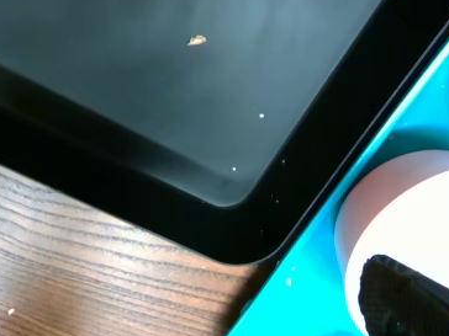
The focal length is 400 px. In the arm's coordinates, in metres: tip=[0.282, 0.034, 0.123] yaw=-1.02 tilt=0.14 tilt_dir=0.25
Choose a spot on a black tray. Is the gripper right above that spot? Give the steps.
Black tray: pixel (201, 138)
Going straight down, the gripper lands at: (159, 117)
Offset right in the picture ≈ 0.024 m
Offset up in the picture ≈ -0.012 m
Picture right, in the arm's axes = (cos(yaw), sin(yaw)) = (cos(-1.02), sin(-1.02)) = (0.523, -0.852)
Picture up, in the arm's axes = (-sin(yaw), cos(yaw)) = (0.852, 0.523)
Move = offset right × picture right + offset up × picture up = 0.024 × (0.523, -0.852) + (-0.012) × (0.852, 0.523) = (0.002, -0.027) m
Target = tip + move = (0.282, 0.034) + (0.002, -0.027) = (0.284, 0.007) m
Length of the move = √(0.002² + (-0.027)²) = 0.027 m
Lined up (within 0.02 m)? 0.027 ≥ 0.02, so no
